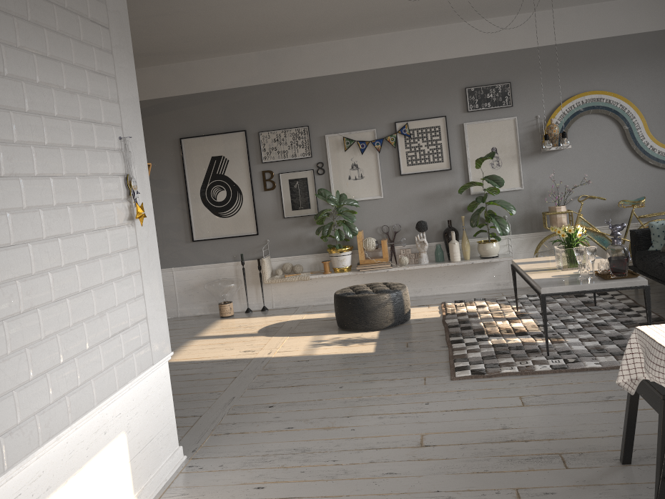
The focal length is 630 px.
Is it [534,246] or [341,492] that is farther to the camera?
[534,246]

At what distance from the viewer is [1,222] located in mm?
2156

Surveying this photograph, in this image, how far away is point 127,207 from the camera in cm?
308

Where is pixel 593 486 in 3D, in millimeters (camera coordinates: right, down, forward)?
(1110, 1007, 2744)

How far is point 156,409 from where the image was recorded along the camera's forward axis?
10.8 ft

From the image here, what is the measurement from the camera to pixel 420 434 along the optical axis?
3488 mm

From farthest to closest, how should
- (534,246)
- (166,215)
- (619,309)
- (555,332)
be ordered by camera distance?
(166,215) > (534,246) > (619,309) > (555,332)

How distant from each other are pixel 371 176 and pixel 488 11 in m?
2.15

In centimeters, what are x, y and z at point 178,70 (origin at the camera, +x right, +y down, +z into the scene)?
(-181, -211, 736)

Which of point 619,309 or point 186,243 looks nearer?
point 619,309

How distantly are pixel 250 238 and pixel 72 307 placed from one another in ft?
16.3

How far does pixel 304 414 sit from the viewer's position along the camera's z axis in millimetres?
3989

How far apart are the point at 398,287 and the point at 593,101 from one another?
3.01 m

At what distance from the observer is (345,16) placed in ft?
19.8

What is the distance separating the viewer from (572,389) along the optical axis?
3877 mm

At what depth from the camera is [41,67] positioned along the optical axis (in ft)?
8.04

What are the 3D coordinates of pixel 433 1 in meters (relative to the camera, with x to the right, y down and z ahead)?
(0.96, -2.35, 5.88)

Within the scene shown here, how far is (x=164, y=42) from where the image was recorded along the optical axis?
6306mm

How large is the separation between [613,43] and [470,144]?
6.04ft

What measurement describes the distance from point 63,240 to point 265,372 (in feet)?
8.89

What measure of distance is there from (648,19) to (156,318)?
20.0ft

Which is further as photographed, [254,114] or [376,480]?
[254,114]

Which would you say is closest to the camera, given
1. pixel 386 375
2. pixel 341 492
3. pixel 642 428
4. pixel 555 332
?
pixel 341 492
